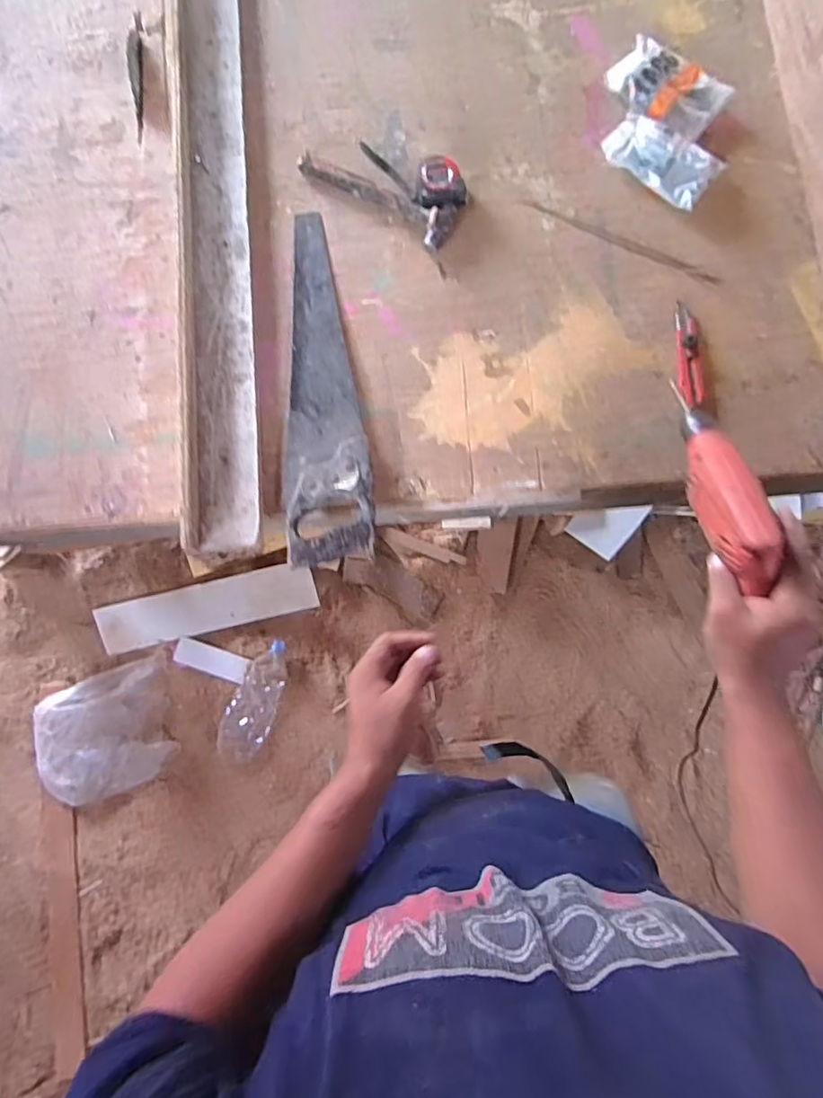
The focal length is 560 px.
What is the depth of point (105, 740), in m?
1.383
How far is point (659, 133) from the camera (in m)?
0.828
